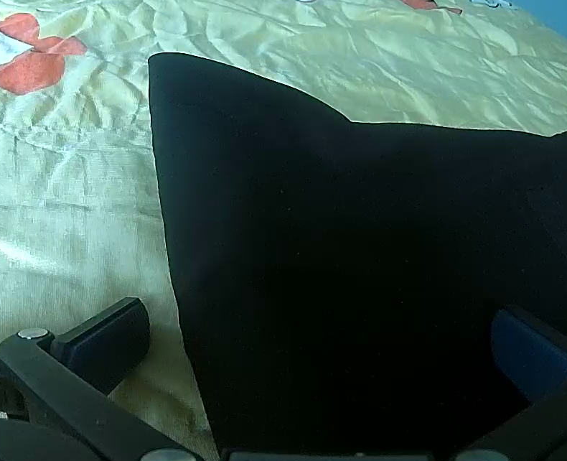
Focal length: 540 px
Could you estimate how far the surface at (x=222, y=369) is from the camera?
13.5 cm
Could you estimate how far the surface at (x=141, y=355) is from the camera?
13.6 cm
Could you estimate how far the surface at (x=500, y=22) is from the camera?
54.9 cm
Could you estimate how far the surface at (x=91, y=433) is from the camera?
7.0 cm
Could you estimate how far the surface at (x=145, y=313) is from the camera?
13.9 cm
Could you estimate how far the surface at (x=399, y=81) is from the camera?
33.0 cm
